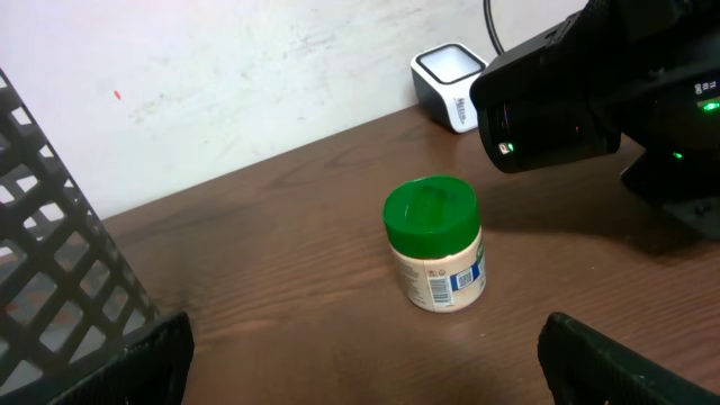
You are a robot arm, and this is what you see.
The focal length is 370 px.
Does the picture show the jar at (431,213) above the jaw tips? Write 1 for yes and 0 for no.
1
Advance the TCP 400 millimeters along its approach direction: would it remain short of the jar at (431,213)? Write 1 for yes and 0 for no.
0
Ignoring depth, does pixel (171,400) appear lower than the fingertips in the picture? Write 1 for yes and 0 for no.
1
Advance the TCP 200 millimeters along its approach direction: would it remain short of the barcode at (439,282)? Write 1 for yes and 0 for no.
0
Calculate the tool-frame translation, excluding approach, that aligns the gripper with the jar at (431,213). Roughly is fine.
right by 5 centimeters, down by 4 centimeters
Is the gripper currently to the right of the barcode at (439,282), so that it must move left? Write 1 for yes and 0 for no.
0
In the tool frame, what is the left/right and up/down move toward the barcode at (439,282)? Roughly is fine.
right by 5 centimeters, down by 9 centimeters
